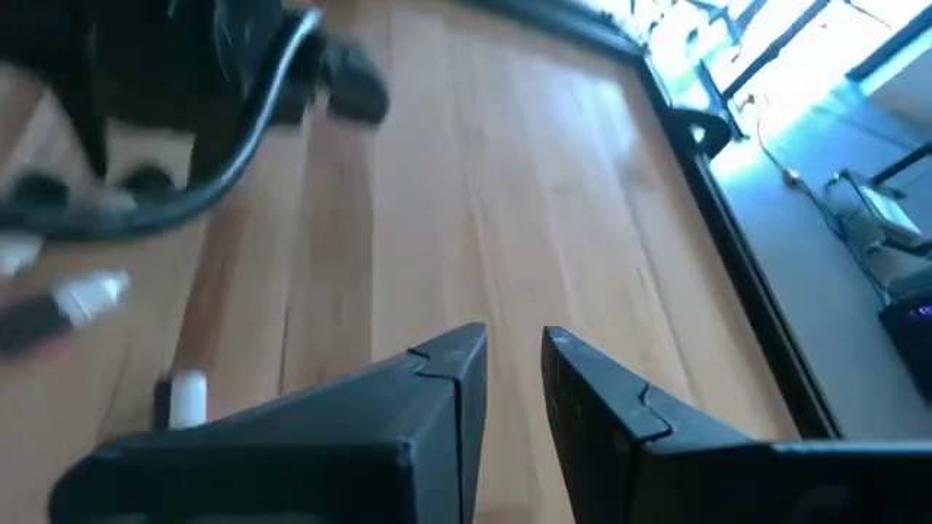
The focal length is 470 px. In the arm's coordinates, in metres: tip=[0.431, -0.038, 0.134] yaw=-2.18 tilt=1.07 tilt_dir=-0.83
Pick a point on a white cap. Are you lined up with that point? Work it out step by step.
White cap: pixel (89, 296)
Going straight down, the gripper lands at: (381, 485)
Offset right in the picture ≈ -0.136 m
Offset up in the picture ≈ 0.055 m
Picture right, in the arm's axes = (cos(yaw), sin(yaw)) = (cos(-2.18), sin(-2.18)) = (-0.572, -0.820)
Picture up, in the arm's axes = (-sin(yaw), cos(yaw)) = (0.820, -0.572)
Move = offset right × picture right + offset up × picture up = -0.136 × (-0.572, -0.820) + 0.055 × (0.820, -0.572) = (0.123, 0.080) m
New position = tip + move = (0.431, -0.038) + (0.123, 0.080) = (0.554, 0.042) m
Distance to move = √(0.123² + 0.080²) = 0.147 m
Lined up (within 0.02 m)? 0.147 ≥ 0.02, so no
